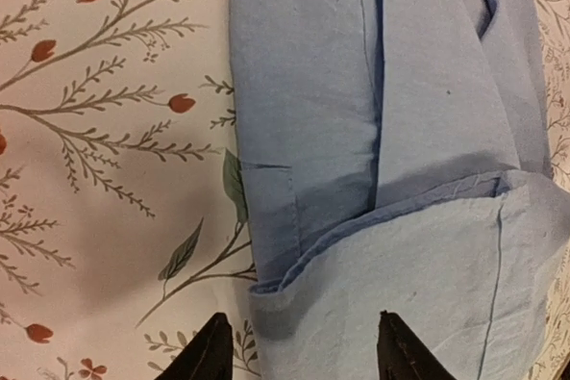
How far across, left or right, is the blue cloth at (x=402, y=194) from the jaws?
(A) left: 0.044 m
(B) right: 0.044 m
B
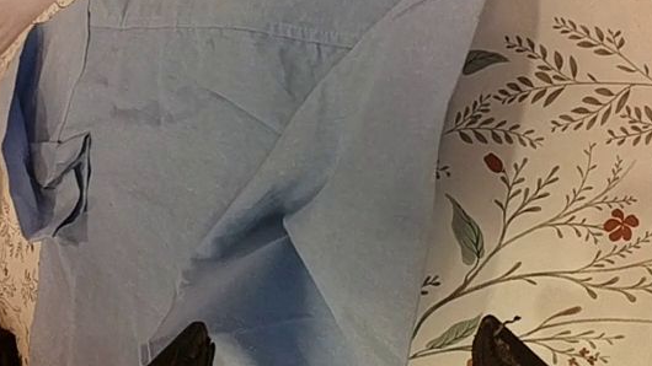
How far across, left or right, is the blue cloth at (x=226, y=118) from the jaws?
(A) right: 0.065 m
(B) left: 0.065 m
B
